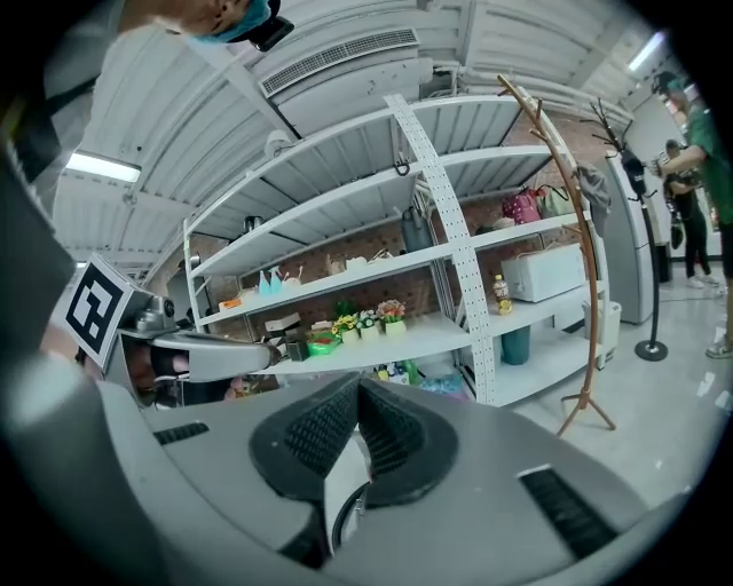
* **shallower of the spot at <452, 268> and the spot at <316, 346>:** The spot at <316, 346>
* **the spot at <426, 185> depth value:** 91 cm
* **nearest pick (the spot at <469, 272>, the spot at <408, 303>):** The spot at <469, 272>
* **3D distance between the spot at <469, 272> and the spot at <408, 303>:** 74 cm
* **distance camera to the spot at <263, 268>:** 163 cm
* **depth at the spot at <361, 287>:** 146 cm
* **real distance the spot at <426, 185> to the spot at <263, 268>:** 162 cm
